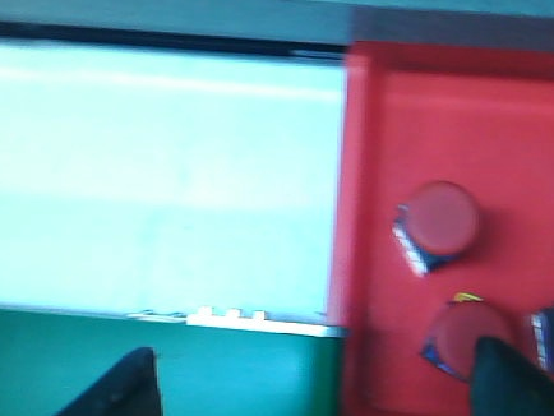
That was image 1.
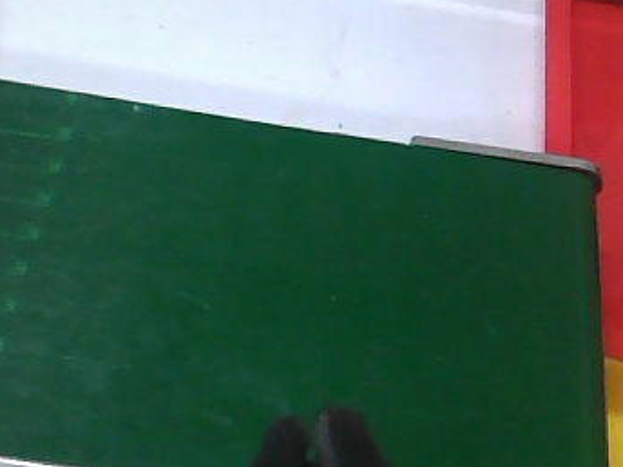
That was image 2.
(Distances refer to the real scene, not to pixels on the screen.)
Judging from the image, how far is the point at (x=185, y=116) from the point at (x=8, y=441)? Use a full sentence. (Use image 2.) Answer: Measured in 3D, the distance from the point at (x=185, y=116) to the point at (x=8, y=441) is 14.0 centimeters.
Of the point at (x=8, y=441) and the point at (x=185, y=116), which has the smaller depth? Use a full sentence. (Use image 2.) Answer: From the camera's viewpoint, the closer of the point at (x=8, y=441) and the point at (x=185, y=116) is the point at (x=8, y=441).
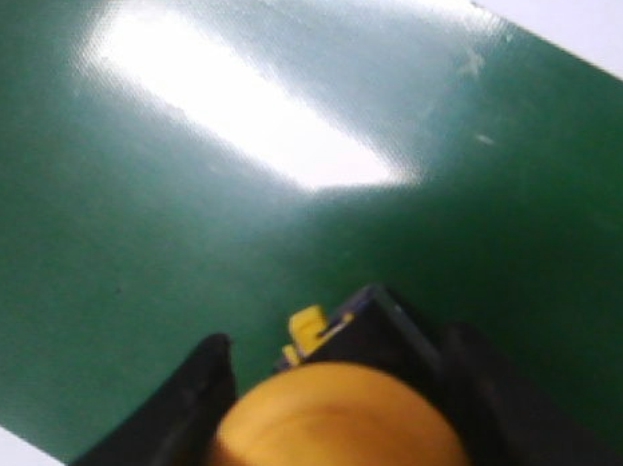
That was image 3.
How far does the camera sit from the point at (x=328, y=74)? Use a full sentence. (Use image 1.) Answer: The camera sees the point at (x=328, y=74) at a depth of 41.4 centimeters.
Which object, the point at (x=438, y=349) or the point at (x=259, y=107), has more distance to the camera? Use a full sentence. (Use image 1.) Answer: Comparing the point at (x=259, y=107) and the point at (x=438, y=349), the more distant object is the point at (x=259, y=107).
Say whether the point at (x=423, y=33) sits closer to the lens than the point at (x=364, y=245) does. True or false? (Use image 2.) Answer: false
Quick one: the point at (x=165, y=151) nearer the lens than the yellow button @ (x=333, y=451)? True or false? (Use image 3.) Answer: false
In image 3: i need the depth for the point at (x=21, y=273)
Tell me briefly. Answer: The point at (x=21, y=273) is at a depth of 17.2 centimeters.
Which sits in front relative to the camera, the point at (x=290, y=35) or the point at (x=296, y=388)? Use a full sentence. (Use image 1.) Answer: Of the point at (x=290, y=35) and the point at (x=296, y=388), the lower depth value goes to the point at (x=296, y=388).
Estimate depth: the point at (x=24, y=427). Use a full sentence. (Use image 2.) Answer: The distance between the lens and the point at (x=24, y=427) is 28.6 centimeters.
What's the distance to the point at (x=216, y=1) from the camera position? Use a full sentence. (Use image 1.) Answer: The image puts the point at (x=216, y=1) at a depth of 33.8 centimeters.
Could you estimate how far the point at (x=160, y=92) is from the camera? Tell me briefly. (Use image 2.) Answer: The depth of the point at (x=160, y=92) is 44.6 centimeters.
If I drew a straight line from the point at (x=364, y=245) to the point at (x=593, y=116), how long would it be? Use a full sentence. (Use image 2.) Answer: The 3D distance between the point at (x=364, y=245) and the point at (x=593, y=116) comes to 19.4 centimeters.
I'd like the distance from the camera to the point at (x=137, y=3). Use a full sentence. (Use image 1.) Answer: The estimated depth of the point at (x=137, y=3) from the camera is 35.3 centimeters.
